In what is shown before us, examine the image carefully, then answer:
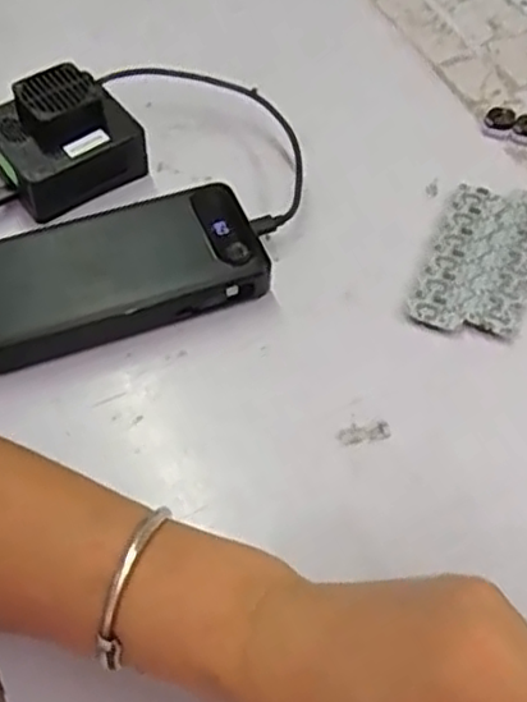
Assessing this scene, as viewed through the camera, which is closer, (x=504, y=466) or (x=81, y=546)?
(x=81, y=546)

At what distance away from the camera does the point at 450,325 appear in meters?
0.438

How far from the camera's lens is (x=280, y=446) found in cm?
39.5

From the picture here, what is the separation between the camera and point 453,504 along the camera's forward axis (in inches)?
14.96

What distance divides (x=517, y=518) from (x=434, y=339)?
10.4 cm

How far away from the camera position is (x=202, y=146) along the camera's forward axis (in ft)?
1.731

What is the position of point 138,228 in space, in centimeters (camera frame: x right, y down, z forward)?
(-6.6, -6.5, 43.2)

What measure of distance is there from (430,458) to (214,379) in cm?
11.3

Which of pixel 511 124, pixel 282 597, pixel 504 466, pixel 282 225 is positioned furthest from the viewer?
pixel 511 124

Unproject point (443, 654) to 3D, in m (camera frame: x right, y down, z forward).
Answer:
(0.050, 0.084, 0.227)

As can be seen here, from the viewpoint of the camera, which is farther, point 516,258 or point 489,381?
point 516,258

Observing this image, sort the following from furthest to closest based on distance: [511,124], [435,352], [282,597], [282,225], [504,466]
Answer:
[511,124] > [282,225] > [435,352] > [504,466] > [282,597]

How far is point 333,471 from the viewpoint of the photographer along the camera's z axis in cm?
38.9

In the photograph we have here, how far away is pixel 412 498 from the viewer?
1.252ft

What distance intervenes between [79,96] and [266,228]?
0.131 metres

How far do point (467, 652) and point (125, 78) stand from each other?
0.404 m

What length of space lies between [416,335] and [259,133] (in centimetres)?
17.2

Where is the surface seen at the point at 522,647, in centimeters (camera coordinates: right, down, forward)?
(6.9, 8.0, 22.2)

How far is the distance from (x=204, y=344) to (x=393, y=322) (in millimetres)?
102

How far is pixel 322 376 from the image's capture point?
417mm

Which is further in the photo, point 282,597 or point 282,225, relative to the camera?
point 282,225

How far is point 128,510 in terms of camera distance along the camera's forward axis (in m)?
0.291

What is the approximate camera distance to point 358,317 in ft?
1.459
